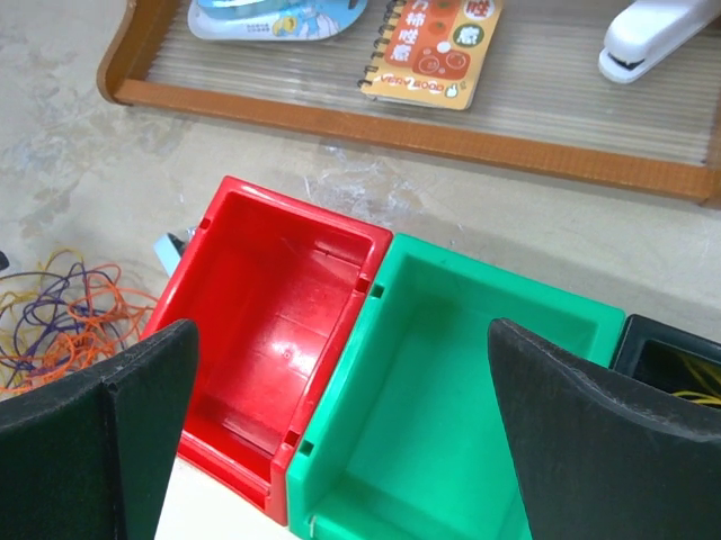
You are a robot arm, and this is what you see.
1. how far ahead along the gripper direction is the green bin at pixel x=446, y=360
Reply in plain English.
0.076 m forward.
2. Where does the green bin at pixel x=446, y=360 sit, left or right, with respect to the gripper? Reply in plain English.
My answer: right.
